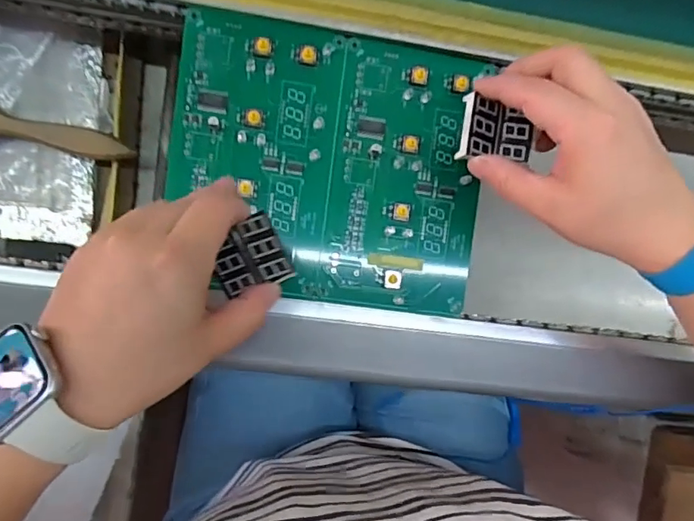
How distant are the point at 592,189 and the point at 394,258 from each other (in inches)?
4.63

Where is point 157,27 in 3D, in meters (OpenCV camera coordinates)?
(-0.130, -0.156, 0.341)

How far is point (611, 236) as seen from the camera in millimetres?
277

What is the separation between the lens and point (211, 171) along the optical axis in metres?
0.311

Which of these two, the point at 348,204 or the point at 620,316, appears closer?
the point at 348,204

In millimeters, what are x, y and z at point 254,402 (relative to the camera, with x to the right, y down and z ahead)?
(-88, 133, 448)

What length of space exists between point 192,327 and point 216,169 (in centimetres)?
13.8

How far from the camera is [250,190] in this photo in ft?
1.023

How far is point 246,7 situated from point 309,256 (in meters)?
0.157

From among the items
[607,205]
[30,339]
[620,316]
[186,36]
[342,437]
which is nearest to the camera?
[30,339]

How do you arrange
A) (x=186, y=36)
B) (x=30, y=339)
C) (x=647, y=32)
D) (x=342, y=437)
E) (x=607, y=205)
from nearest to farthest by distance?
(x=30, y=339) < (x=607, y=205) < (x=186, y=36) < (x=647, y=32) < (x=342, y=437)

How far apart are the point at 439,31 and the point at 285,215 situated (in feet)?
0.499

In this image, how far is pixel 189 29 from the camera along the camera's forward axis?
0.315 m

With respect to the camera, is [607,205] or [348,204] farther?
[348,204]

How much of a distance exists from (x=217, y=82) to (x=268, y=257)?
0.422 ft

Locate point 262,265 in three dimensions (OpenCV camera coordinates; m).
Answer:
(-0.046, 0.003, 0.259)

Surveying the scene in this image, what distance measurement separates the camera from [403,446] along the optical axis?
40.9 centimetres

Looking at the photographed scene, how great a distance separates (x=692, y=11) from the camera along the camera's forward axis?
37.1 cm

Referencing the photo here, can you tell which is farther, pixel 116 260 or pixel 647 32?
pixel 647 32

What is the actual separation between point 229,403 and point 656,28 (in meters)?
0.430

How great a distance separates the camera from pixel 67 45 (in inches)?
14.69

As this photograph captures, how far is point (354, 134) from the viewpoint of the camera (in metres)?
0.330

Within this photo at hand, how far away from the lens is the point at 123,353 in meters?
0.193
